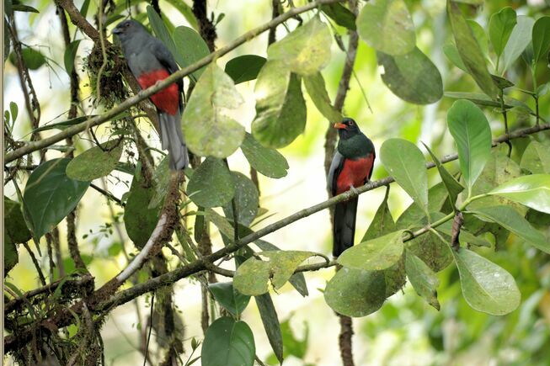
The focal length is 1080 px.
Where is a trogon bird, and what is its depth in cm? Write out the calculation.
Location: (151, 73)
Edges: (129, 19), (186, 166)
Apparent span = √((186 - 129)² + (166 - 19)²) = 158 px
Real span ≈ 29.2 cm
Depth = focal length × real span / apparent span = 1080 × 29.2 / 158 = 199.6 cm
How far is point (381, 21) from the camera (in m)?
1.46
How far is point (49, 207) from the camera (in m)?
1.75
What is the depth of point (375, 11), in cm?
146.4
